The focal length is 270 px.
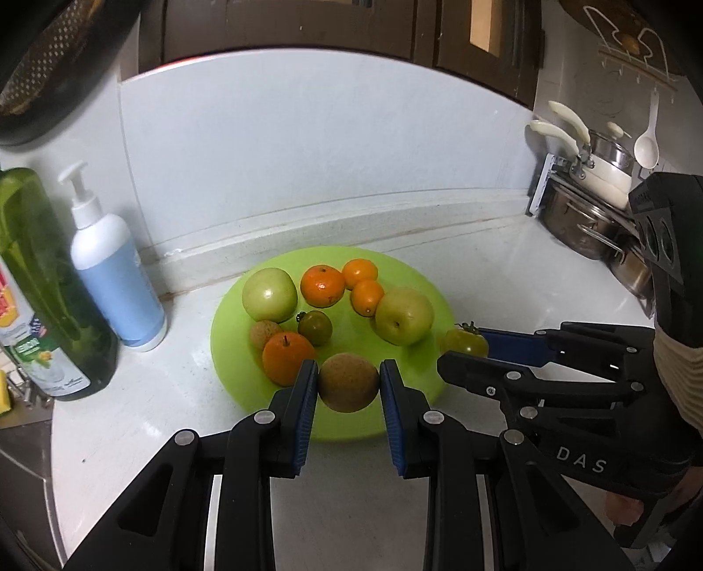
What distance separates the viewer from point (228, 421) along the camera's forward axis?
0.581 ft

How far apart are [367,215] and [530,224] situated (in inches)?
16.43

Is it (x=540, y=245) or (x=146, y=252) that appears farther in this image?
(x=540, y=245)

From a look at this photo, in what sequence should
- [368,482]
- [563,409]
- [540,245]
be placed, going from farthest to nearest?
[540,245] → [368,482] → [563,409]

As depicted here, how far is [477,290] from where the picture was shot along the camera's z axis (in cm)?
30.6

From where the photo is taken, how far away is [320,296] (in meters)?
0.25

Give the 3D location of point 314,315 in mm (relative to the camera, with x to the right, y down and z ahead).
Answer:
(-28, 14, 223)

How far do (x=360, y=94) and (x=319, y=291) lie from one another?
0.22 m

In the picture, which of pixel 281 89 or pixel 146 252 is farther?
pixel 146 252

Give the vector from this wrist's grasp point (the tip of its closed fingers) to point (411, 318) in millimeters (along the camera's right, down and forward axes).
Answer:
(50, -19, 77)

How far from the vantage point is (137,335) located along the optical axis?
0.631ft

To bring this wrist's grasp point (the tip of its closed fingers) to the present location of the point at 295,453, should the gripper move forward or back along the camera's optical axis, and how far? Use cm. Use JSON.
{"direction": "back", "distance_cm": 6.4}

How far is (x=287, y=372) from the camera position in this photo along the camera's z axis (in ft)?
0.59

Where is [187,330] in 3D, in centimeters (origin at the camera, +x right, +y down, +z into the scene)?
(-16.2, 3.3, 23.7)

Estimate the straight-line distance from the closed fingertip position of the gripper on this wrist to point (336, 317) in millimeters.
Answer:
126

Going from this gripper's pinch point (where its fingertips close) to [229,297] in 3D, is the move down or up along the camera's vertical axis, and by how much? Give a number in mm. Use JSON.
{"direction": "up", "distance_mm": 36}

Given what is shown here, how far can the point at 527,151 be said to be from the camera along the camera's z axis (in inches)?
16.26

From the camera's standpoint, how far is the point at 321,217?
0.32 m

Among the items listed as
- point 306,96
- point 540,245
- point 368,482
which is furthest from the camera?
point 540,245

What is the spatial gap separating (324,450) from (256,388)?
0.07 m

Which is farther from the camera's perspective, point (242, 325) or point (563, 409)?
point (242, 325)

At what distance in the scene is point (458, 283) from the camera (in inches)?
12.31

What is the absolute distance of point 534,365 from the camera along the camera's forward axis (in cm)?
12.8

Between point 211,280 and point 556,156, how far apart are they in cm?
71.0

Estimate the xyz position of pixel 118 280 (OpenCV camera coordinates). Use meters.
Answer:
(-0.183, -0.014, 0.158)

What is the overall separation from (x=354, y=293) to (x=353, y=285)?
0.71 inches

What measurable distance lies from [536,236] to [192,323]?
604 mm
